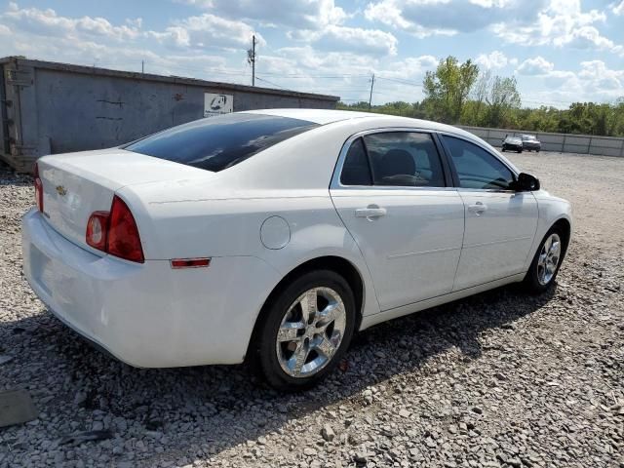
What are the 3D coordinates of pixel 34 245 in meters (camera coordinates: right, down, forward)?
(-1.58, 0.06, 2.96)

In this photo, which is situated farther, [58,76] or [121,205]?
[58,76]

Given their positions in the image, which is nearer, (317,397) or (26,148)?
(317,397)

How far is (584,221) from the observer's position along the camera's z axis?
9664 millimetres

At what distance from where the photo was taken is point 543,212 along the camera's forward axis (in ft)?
15.5

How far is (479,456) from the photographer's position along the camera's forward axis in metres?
2.69

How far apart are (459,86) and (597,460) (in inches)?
2719

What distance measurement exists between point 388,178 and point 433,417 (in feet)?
4.86

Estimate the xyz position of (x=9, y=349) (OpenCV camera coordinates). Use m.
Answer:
(-1.91, 0.73, 3.29)

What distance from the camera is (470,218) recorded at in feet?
12.5

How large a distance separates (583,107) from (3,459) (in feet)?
222

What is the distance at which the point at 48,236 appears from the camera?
291 cm

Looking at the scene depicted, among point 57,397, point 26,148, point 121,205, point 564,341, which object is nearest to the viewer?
point 121,205

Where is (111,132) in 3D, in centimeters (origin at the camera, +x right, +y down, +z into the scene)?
(-382, -194, 993)

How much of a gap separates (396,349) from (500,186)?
1666 mm

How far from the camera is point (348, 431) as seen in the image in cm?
278

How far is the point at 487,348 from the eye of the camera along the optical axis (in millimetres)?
3939

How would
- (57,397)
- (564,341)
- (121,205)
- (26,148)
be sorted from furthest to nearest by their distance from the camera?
(26,148) → (564,341) → (57,397) → (121,205)

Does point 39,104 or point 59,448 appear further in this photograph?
point 39,104

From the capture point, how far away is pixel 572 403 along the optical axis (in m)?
3.27

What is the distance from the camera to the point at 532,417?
3.06 m

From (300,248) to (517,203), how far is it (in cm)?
246

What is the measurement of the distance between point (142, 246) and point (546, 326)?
3.59 m
